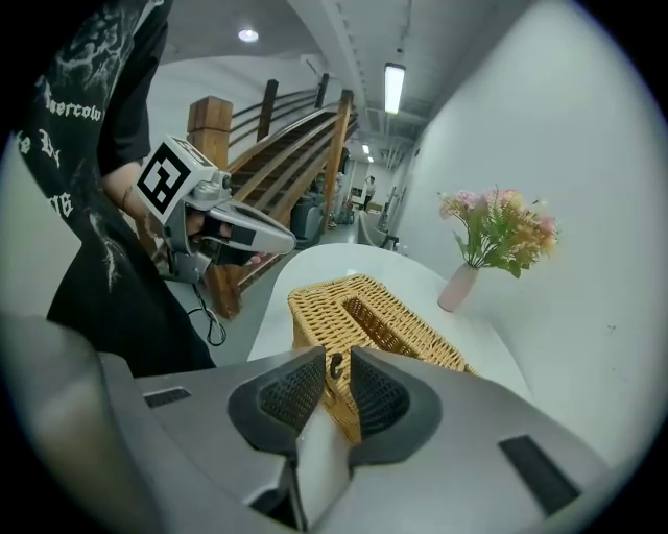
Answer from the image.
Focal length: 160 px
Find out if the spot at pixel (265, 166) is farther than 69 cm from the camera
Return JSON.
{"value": true}
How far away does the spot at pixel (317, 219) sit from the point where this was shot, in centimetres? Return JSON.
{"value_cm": 211.2}
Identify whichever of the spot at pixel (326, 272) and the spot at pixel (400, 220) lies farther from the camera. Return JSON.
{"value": "spot at pixel (400, 220)"}
